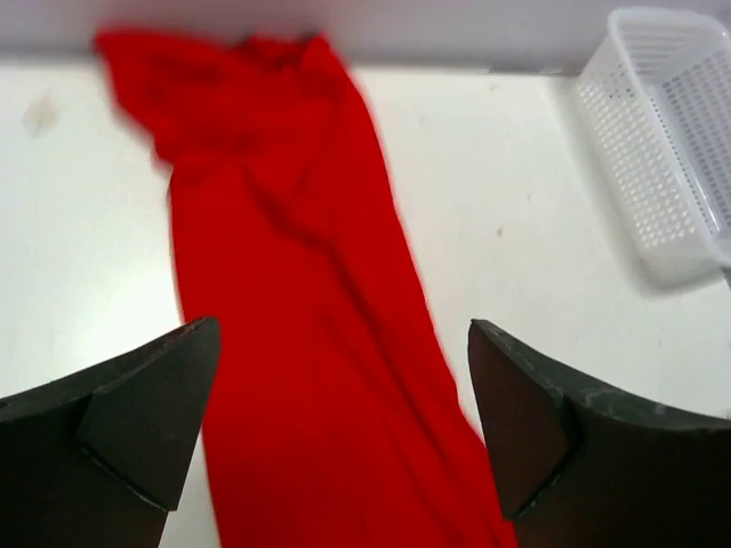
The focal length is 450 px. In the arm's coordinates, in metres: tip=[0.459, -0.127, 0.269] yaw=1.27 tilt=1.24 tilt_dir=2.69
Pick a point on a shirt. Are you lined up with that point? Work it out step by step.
Shirt: at (343, 445)
Going straight down, the gripper lands at: (236, 387)
Gap right in the picture ≈ 0.095 m
Gap up in the picture ≈ -0.047 m
Picture right, in the arm's axes = (cos(yaw), sin(yaw)) = (cos(1.27), sin(1.27)) = (0.296, 0.955)
Picture up, in the arm's axes = (-sin(yaw), cos(yaw)) = (-0.955, 0.296)
Move = gap right × picture right + gap up × picture up = 0.095 × (0.296, 0.955) + (-0.047) × (-0.955, 0.296) = (0.073, 0.077) m
Target = tip + move = (0.459, -0.127) + (0.073, 0.077) = (0.532, -0.050) m
Length of the move = √(0.073² + 0.077²) = 0.106 m
Lined up (within 0.02 m)? 0.106 ≥ 0.02, so no
